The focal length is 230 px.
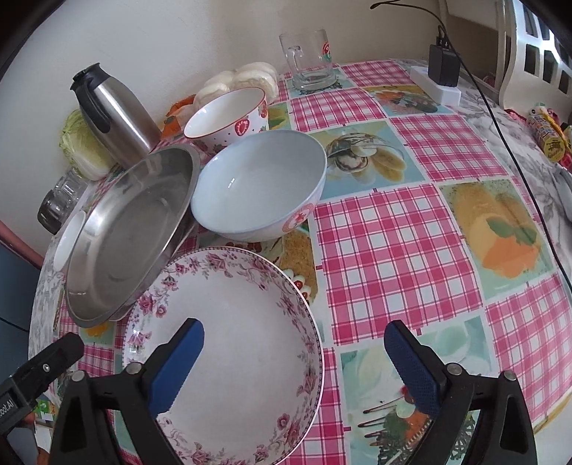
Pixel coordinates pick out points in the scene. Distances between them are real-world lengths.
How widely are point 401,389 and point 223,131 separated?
283mm

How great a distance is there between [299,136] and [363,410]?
0.220 metres

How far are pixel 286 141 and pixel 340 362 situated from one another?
18.8 centimetres

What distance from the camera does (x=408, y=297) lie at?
5.65 inches

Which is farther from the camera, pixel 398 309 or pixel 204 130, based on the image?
pixel 204 130

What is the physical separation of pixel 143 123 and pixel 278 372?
0.528 m

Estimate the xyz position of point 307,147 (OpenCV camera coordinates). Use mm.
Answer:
(18, -73, 185)

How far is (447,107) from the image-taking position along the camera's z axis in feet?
0.807

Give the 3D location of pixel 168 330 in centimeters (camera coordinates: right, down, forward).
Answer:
(-10.9, 8.7, 17.5)

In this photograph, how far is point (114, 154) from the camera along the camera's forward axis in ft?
1.264

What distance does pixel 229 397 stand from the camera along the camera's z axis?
5.21 inches

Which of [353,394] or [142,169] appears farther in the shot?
[142,169]

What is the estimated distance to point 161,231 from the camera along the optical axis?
21.0cm

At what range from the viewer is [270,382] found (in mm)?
133

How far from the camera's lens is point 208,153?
10.32 inches

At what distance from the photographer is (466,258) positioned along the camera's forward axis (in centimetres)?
14.2

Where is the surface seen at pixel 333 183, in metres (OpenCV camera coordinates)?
(0.047, -0.049, 0.219)

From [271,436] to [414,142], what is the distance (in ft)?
1.029

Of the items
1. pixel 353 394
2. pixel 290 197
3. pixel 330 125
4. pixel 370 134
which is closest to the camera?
pixel 353 394

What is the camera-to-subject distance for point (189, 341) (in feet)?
0.283

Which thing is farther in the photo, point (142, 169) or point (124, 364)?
point (142, 169)

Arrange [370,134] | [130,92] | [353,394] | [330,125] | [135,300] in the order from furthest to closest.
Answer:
[130,92] > [330,125] > [370,134] > [135,300] > [353,394]

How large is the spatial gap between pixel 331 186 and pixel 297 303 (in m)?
0.125
